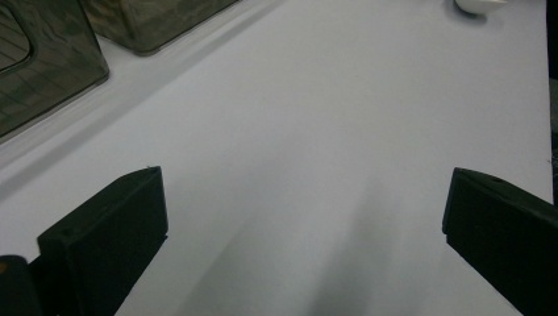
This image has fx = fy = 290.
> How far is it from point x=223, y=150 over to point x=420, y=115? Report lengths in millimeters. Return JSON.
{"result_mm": 131}
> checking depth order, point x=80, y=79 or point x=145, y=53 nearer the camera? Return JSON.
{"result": "point x=80, y=79"}
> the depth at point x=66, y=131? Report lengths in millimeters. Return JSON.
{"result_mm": 155}
